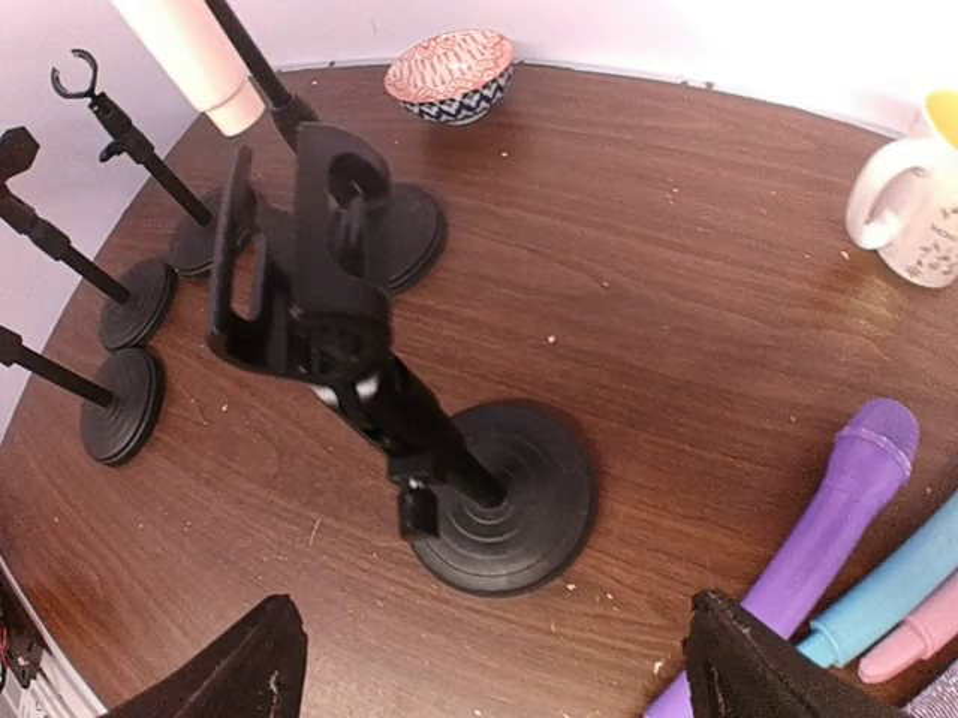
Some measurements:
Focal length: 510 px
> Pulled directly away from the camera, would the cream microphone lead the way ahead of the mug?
no
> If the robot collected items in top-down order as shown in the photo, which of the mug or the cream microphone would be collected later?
the mug
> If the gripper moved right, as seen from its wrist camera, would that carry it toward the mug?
yes
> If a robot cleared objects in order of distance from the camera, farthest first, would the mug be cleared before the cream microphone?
yes
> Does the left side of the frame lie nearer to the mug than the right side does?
no
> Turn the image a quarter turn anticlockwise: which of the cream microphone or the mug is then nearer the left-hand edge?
the cream microphone
